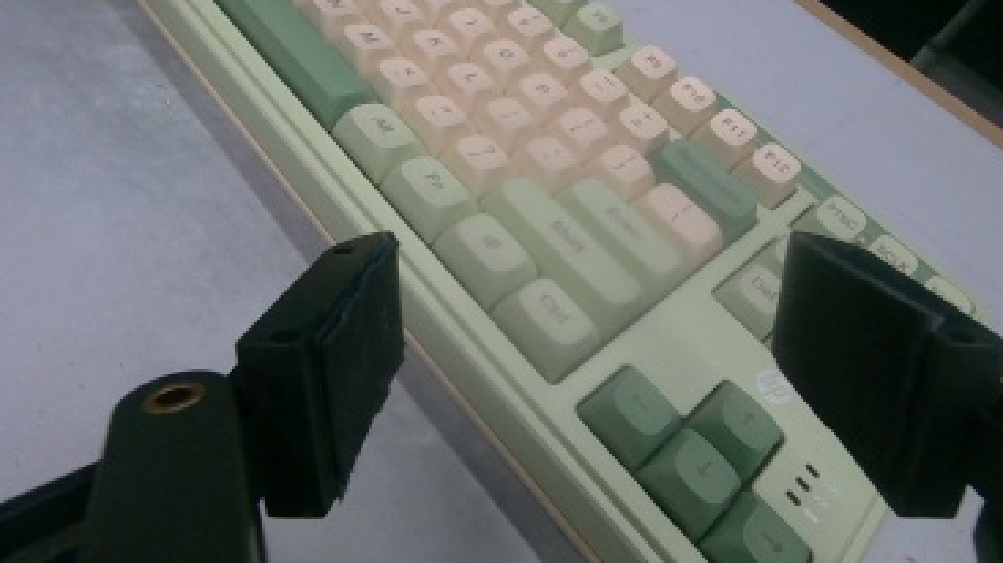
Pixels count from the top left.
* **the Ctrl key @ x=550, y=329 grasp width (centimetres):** 2.2
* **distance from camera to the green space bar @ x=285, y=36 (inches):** 6.9
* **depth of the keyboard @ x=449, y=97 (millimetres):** 185
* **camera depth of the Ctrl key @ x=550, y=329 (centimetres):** 13.8
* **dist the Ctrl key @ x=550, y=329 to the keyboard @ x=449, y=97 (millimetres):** 87
